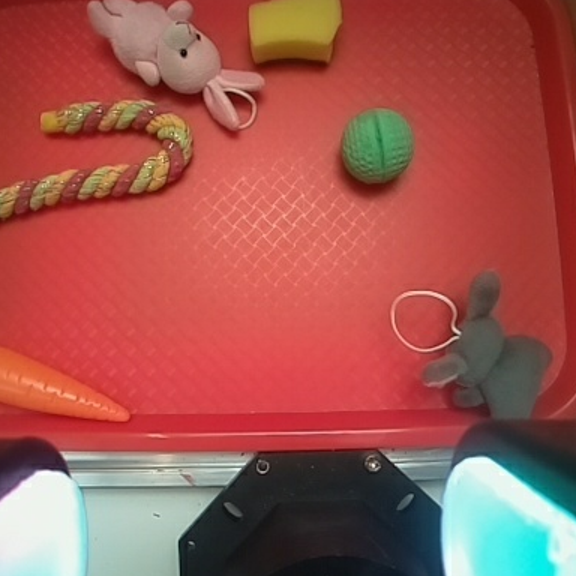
Starting from the centre of the picture, which direction leads away from the green ball, right or left? left
Shifting the green ball which way, left or right in the camera view, would widen the horizontal gap between it and the toy carrot? right
Which side of the image centre is crowded by the toy carrot, left or right? left
